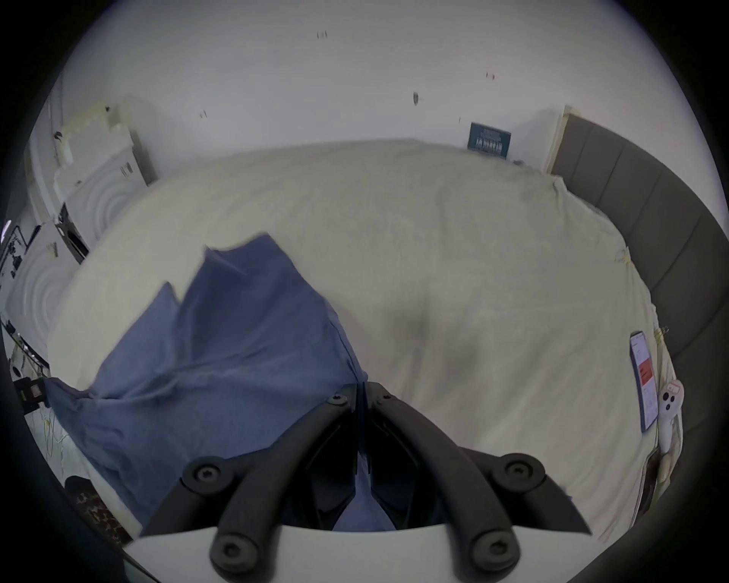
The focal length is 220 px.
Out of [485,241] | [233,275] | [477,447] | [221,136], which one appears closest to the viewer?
[477,447]

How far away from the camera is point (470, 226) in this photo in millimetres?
303

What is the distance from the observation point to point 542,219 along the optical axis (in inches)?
12.57

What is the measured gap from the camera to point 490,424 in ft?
0.48

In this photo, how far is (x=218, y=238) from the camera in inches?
12.05

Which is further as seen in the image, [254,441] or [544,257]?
[544,257]

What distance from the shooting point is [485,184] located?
407mm

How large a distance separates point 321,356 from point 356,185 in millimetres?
335

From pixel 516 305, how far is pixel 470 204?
0.721ft

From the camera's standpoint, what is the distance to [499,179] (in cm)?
43.6

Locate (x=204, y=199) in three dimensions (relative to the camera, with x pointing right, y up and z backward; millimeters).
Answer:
(-417, 241, -423)

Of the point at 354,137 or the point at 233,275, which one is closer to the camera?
the point at 233,275

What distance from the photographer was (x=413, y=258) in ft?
0.86

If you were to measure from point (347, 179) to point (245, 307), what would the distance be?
1.094ft

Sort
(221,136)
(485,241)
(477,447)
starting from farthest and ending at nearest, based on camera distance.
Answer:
(221,136)
(485,241)
(477,447)

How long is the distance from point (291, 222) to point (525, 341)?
0.36 metres

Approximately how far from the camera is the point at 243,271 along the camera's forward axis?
0.24 meters

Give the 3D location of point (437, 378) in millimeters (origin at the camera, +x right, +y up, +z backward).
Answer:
(65, -78, -178)

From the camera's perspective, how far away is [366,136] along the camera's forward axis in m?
0.71

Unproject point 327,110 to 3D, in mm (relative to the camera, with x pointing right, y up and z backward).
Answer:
(-146, 709, -636)

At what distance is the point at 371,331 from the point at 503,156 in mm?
936

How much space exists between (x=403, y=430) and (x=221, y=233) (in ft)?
1.29

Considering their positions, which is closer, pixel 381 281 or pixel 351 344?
pixel 351 344
